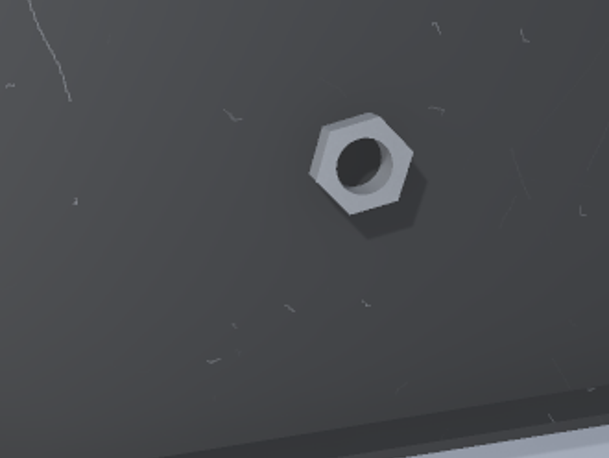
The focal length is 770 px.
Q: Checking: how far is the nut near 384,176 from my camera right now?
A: 18.0 centimetres or so.
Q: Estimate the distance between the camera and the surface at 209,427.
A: The camera is 19.6 centimetres from the surface at 209,427.
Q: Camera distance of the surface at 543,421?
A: It's 19.4 centimetres away.
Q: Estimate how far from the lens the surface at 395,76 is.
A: It's about 18.1 centimetres away.
